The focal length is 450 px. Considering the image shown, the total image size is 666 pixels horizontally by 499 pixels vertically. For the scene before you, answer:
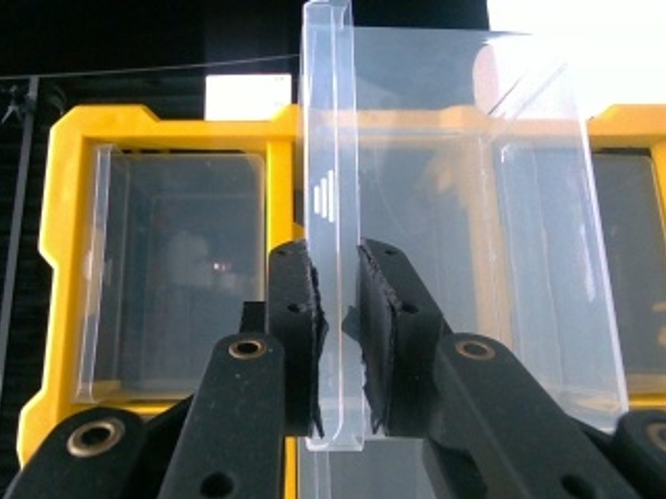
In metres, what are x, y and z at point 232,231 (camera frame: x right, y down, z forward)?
(-0.048, -0.008, 0.211)

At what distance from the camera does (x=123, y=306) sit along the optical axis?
199 mm

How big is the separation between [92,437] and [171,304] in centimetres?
15.1

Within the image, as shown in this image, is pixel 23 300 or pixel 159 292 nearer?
pixel 159 292

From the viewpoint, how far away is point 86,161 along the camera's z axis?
0.197 m

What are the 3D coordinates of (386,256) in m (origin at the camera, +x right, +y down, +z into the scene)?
(0.011, 0.002, 0.096)

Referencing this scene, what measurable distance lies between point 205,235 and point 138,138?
5.5cm

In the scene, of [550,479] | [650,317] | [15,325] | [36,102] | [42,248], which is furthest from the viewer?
[36,102]

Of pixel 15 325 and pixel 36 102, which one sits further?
pixel 36 102

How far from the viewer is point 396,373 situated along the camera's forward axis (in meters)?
0.082

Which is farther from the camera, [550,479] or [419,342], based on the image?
[419,342]

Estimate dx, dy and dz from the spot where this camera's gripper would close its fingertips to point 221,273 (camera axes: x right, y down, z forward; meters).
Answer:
(-0.051, 0.004, 0.092)

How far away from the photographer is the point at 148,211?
0.687 ft

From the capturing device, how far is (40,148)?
6.905ft

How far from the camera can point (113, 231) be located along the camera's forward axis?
201 millimetres

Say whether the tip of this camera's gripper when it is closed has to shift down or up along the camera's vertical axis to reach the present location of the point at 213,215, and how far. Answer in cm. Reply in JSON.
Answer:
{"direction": "up", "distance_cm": 2.4}

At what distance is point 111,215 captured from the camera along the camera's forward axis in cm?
20.1

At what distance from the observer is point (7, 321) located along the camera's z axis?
191.4cm

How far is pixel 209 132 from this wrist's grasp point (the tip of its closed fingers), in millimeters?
126

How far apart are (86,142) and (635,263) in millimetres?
263

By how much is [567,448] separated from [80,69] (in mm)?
1774

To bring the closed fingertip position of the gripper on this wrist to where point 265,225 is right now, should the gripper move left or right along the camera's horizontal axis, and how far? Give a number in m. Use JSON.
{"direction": "left", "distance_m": 0.032}

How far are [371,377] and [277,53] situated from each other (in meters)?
1.571

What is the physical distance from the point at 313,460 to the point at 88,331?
0.358 feet

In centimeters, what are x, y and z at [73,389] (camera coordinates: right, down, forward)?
(-10.8, 5.9, 17.9)

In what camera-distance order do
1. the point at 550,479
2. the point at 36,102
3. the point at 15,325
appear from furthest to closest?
1. the point at 36,102
2. the point at 15,325
3. the point at 550,479

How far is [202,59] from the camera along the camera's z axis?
1477 mm
